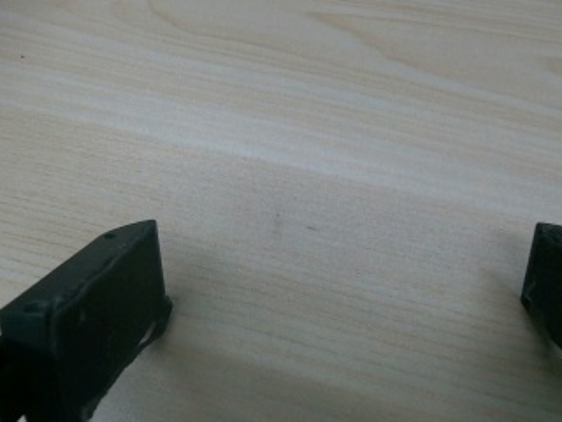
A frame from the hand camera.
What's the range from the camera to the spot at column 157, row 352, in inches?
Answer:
About 3.7 in from the camera.
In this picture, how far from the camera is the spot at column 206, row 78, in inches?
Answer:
Roughly 5.3 in from the viewpoint.
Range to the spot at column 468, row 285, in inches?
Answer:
Roughly 3.8 in from the viewpoint.
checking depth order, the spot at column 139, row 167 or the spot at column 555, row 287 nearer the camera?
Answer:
The spot at column 555, row 287 is closest.
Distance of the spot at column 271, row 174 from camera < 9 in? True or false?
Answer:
true
